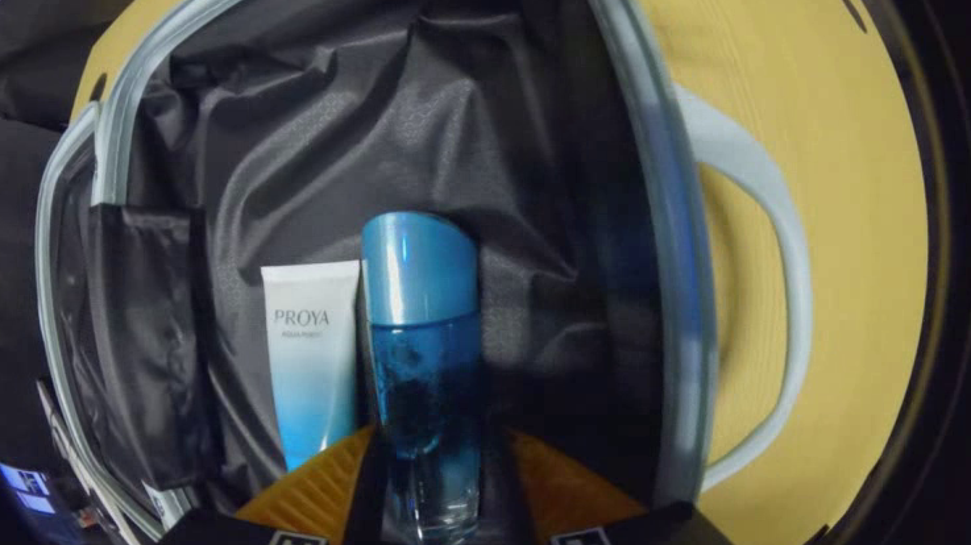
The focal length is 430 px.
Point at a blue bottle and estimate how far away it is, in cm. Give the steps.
Position in the image: (422, 341)
Opposite edges: (371, 387), (484, 379)
Span in the image = √((484 − 371)² + (387 − 379)²) = 113 px
Actual span ≈ 3.6 cm
Depth = focal length × actual span / span in the image = 430 × 3.6 / 113 = 13.7 cm
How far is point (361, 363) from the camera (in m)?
0.160
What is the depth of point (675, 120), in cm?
8.5
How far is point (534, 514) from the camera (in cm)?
8.0
